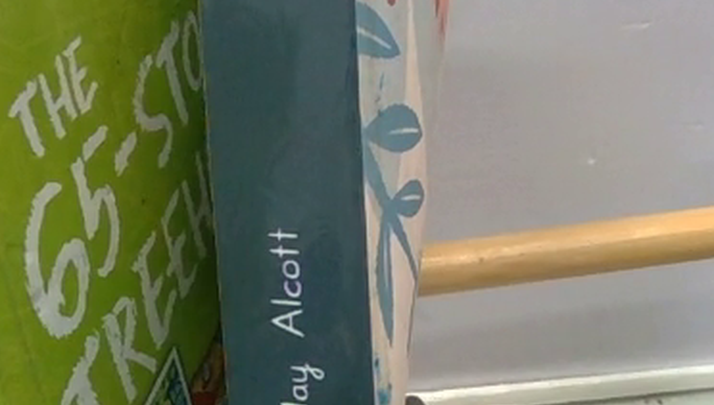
Of point (214, 158) and point (164, 252), the camera is closer to point (214, 158).
The distance of point (377, 244) from point (361, 365) is about 14 mm.
Going straight from point (611, 73) to point (164, 252) covers 202 mm.
As the crow flies, point (214, 158) to point (375, 238) is 20 mm.
Point (375, 238) lies at roughly 96 mm from the camera.
Point (377, 244) lies at roughly 98 mm from the camera.
Point (361, 365) appears at a camera distance of 95 mm.
Measured from the camera, the closer of point (549, 354) and point (611, 73) is point (611, 73).
